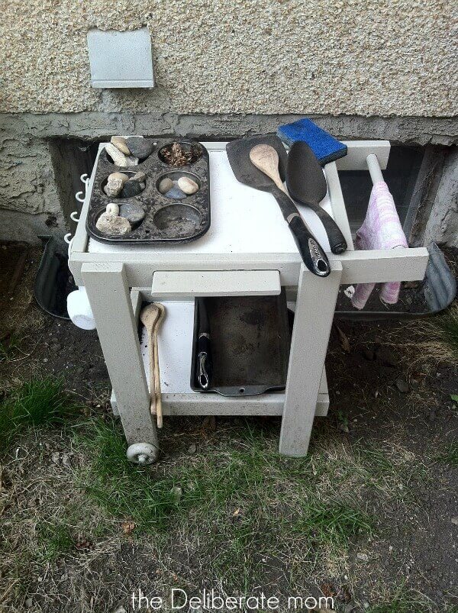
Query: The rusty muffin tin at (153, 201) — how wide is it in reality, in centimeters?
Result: Approx. 18.4 centimeters
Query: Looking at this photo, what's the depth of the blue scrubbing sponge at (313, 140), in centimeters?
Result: Approx. 141.1 centimeters
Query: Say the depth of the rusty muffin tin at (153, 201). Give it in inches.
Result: Approx. 51.6 inches
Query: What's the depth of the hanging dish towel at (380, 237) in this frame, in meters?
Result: Approx. 1.307 meters
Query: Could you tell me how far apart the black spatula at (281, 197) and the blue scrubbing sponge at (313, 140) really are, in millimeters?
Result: Approx. 154 millimeters
